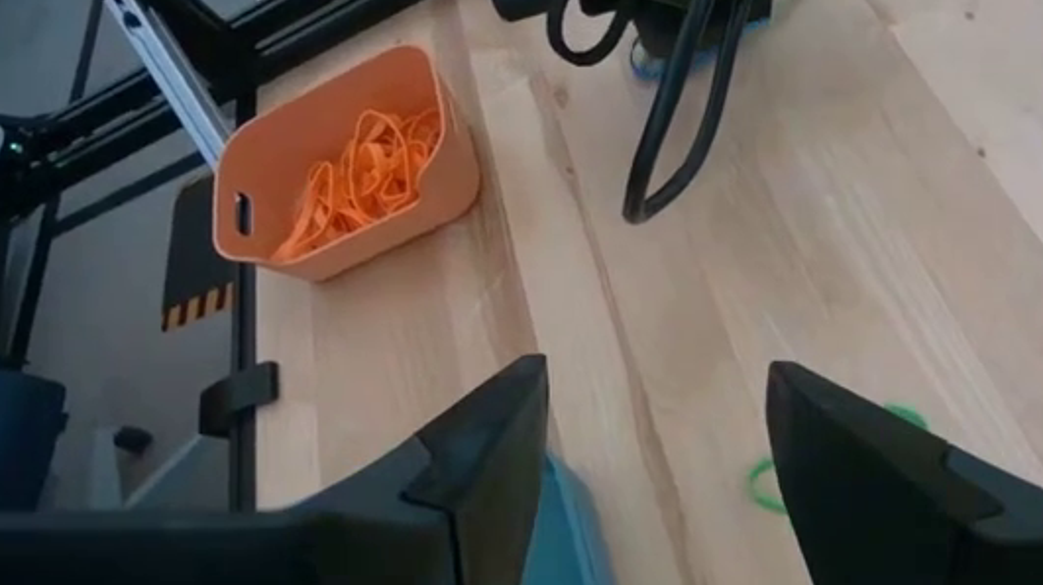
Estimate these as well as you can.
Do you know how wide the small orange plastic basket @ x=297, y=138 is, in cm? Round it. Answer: Looks like 16 centimeters.
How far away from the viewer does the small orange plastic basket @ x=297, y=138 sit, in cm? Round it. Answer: Roughly 41 centimeters from the viewpoint.
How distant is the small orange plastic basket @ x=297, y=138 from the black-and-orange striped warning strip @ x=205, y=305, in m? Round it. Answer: Looks like 1.53 meters.
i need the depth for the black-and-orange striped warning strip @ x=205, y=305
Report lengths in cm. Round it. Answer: Its depth is about 167 centimeters.
